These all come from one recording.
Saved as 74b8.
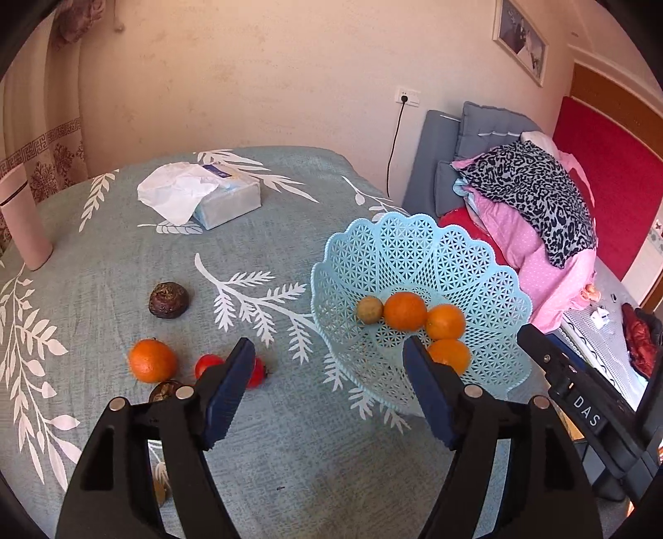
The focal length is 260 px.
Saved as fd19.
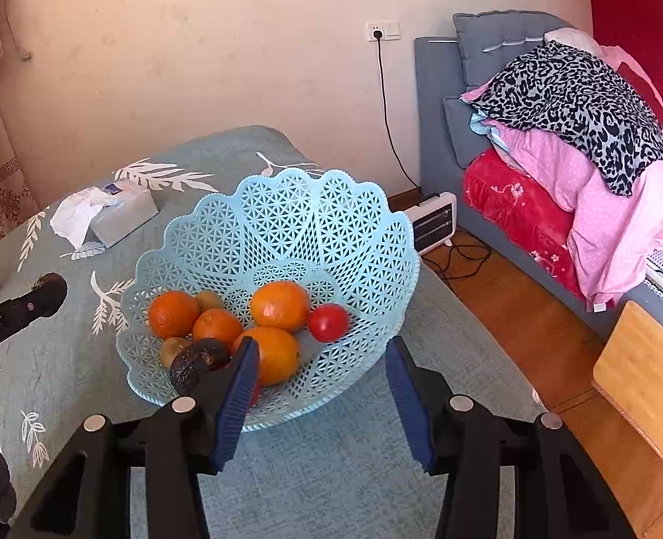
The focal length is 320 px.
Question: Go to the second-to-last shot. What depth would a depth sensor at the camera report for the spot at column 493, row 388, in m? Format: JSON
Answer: {"answer_m": 0.158}

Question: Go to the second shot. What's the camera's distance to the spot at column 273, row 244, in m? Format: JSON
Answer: {"answer_m": 0.280}

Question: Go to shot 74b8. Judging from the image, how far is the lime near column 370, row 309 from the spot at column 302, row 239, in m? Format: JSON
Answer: {"answer_m": 0.134}

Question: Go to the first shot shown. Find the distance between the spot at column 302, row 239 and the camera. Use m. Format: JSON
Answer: {"answer_m": 0.312}

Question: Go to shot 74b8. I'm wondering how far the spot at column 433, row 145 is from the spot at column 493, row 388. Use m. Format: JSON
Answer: {"answer_m": 1.449}

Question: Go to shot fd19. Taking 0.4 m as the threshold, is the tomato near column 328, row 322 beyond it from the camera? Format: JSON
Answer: {"answer": false}

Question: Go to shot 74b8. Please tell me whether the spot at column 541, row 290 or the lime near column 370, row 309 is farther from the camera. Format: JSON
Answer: {"answer": "spot at column 541, row 290"}

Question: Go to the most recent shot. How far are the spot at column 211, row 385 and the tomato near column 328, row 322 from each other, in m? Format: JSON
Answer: {"answer_m": 0.120}

